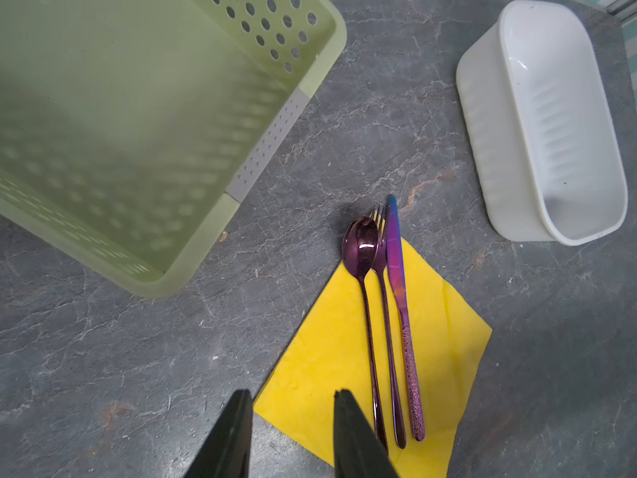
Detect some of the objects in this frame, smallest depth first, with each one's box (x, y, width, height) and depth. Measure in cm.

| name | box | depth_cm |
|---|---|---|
| purple metal spoon | [342, 217, 45, 233] | 25.4 |
| purple metal fork | [371, 205, 35, 244] | 27.8 |
| purple metal knife | [386, 196, 39, 245] | 28.5 |
| white plastic container | [456, 0, 172, 246] | 38.4 |

